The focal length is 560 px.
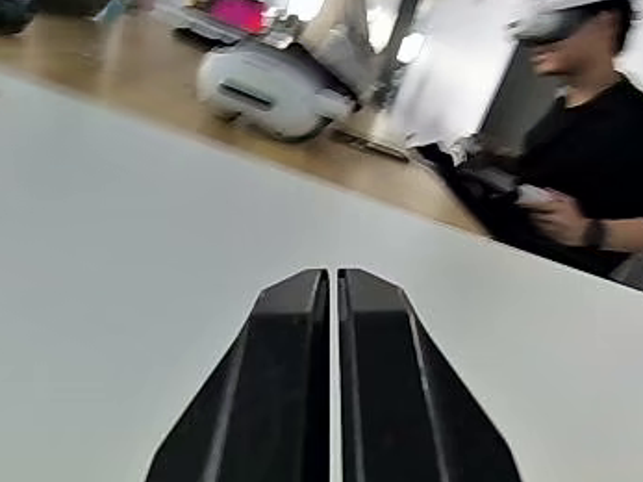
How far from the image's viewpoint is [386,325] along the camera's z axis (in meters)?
0.073

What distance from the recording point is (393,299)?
0.079 m

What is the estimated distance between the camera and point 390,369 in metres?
0.066

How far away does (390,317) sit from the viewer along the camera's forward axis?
0.075 metres

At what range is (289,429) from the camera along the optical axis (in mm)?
61

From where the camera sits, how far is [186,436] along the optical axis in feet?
0.203
